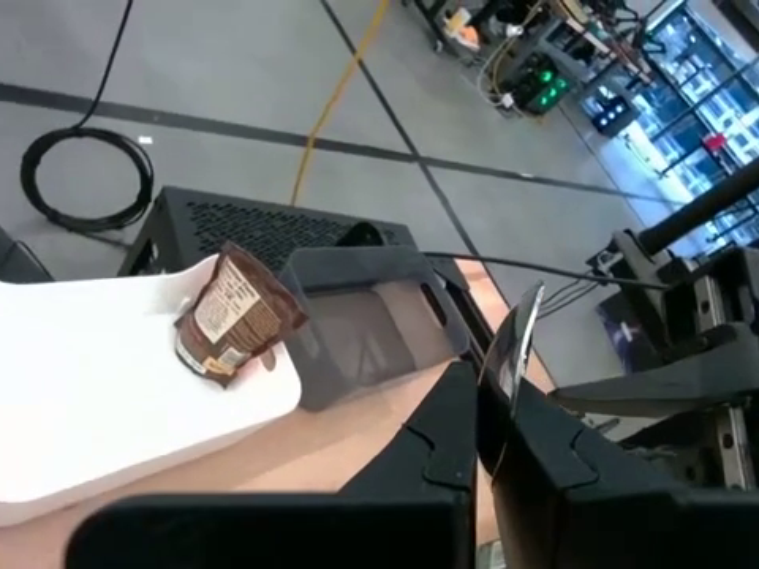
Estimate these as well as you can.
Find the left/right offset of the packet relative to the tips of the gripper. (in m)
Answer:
My estimate is 0.144m to the left.
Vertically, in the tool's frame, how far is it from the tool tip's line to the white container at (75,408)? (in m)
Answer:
Move 0.139m down.
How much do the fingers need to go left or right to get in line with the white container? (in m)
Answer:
Probably 0.250m to the left.
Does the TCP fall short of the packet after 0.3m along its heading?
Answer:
No
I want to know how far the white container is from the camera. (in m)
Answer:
Somewhere near 0.346m.
